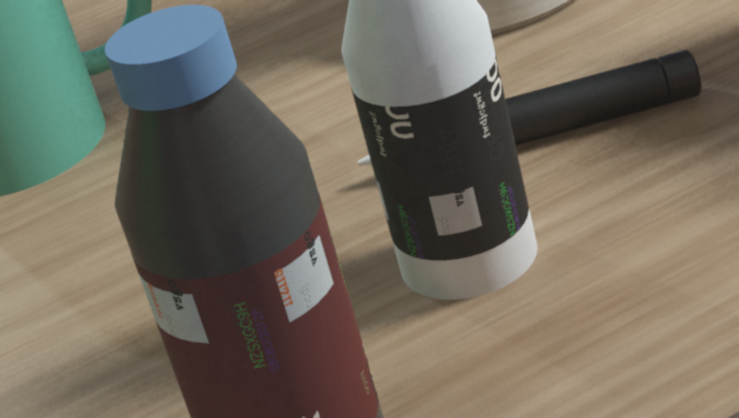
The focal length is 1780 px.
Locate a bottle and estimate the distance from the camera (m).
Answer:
(230, 232), 0.438 m

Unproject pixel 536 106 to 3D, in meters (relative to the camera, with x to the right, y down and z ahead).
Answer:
(0.058, -0.036, 0.618)

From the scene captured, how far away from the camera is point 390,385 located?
0.53 metres

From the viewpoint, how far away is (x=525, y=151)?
623mm

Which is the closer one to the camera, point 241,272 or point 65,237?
point 241,272

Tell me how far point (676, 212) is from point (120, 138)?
240mm

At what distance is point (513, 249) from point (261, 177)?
0.14 metres

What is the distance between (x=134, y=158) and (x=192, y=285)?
35mm

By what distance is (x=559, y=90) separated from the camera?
62.0 centimetres

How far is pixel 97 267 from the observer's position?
624 mm

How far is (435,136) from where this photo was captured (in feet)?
1.72

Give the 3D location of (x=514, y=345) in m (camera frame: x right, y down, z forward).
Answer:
(0.043, 0.041, 0.530)

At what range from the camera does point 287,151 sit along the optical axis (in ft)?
1.47

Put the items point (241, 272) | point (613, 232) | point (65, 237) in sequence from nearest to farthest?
point (241, 272), point (613, 232), point (65, 237)

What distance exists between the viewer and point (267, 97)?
705 millimetres

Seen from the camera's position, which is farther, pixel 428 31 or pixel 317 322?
pixel 428 31

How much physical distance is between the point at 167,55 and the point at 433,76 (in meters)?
0.11

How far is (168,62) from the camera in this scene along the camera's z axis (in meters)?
0.42
